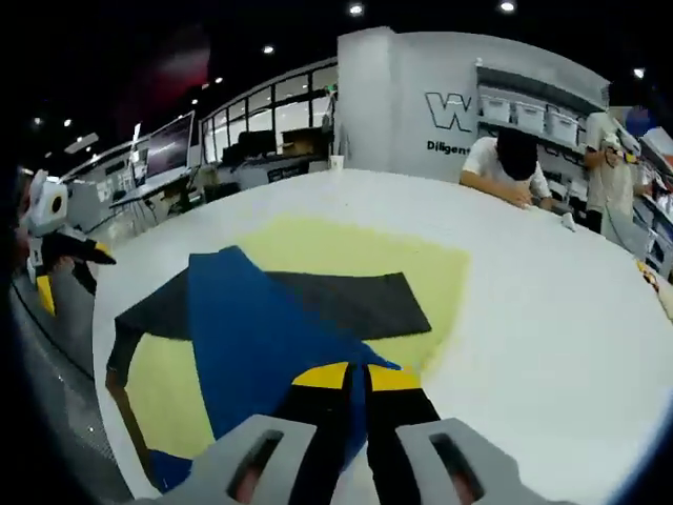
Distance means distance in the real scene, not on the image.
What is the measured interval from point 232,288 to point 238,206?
274 millimetres

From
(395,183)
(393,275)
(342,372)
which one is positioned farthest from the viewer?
(395,183)

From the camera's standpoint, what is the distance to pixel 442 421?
5.3 centimetres

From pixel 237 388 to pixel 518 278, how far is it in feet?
1.09

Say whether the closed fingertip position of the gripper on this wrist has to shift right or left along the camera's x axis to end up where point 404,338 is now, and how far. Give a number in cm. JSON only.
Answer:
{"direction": "right", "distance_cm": 3.3}

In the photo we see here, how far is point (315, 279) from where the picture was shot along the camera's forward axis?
22.1 cm

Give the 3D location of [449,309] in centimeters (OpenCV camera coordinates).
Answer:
(9.6, 4.5, 19.1)

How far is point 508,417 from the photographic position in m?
0.10

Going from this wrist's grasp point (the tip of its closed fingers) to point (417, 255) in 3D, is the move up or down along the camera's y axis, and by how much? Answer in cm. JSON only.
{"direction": "up", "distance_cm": 6.4}

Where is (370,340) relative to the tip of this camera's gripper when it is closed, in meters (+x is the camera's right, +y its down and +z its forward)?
(0.006, 0.004, 0.034)

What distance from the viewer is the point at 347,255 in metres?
0.26

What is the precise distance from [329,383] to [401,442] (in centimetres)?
4.5

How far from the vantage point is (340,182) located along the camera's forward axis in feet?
1.82

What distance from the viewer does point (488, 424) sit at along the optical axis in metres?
0.10

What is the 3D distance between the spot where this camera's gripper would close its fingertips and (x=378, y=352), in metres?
0.03

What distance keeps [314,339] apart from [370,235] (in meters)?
0.19

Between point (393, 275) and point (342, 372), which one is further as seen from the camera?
point (393, 275)

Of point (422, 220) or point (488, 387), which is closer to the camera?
point (488, 387)

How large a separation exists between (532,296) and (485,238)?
0.15 metres

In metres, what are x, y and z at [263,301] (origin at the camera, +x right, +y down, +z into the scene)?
(-0.077, 0.036, 0.189)

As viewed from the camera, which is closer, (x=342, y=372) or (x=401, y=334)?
(x=342, y=372)

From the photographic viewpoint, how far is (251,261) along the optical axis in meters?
0.24

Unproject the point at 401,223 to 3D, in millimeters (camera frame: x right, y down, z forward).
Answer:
(85, -62, 347)

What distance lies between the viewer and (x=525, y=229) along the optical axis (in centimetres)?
38.2

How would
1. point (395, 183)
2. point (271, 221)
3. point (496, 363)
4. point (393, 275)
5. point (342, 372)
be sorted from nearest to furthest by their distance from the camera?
point (342, 372), point (496, 363), point (393, 275), point (271, 221), point (395, 183)

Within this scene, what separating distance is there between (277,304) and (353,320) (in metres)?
0.07

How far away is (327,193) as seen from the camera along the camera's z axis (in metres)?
0.47
